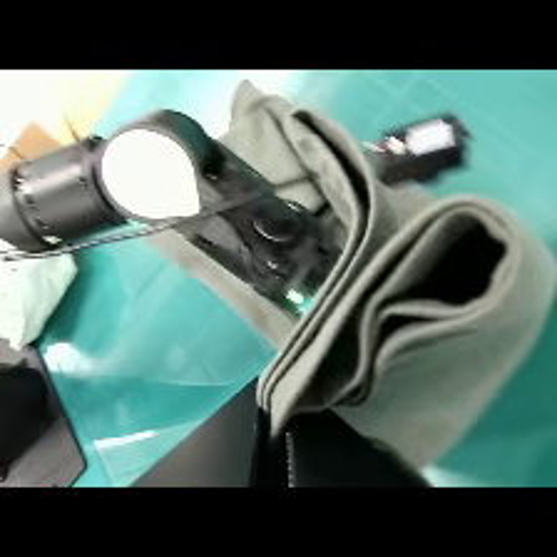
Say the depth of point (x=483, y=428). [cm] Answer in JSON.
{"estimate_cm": 40.8}

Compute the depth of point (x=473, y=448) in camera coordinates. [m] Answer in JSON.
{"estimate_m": 0.409}

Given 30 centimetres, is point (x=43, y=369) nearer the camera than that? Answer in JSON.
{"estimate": false}

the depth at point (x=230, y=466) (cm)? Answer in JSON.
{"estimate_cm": 11.1}

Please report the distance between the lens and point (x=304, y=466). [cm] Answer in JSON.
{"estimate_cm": 11.0}

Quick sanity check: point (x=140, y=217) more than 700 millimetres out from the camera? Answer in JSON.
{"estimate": false}

